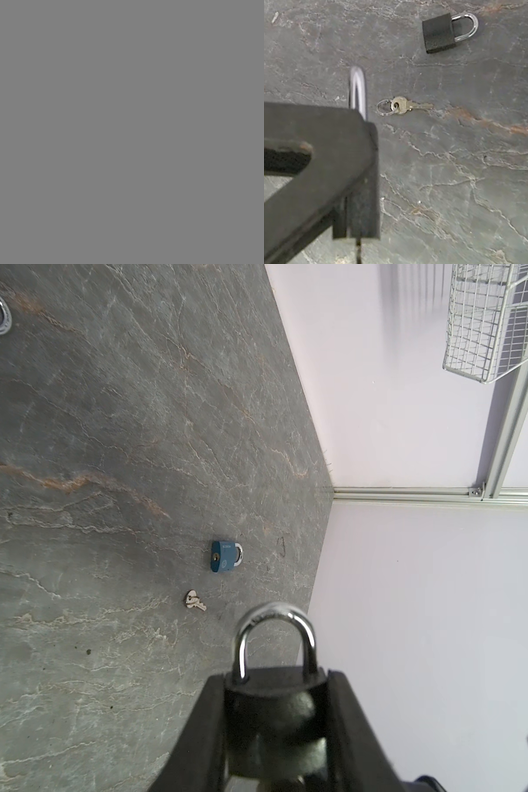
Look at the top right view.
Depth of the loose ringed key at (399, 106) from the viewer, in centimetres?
33.7 cm
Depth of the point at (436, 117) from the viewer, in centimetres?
32.2 cm
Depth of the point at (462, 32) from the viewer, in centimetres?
33.3 cm
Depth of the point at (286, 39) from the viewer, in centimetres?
41.5 cm
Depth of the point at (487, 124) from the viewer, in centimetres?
30.5 cm
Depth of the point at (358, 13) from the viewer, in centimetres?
38.5 cm
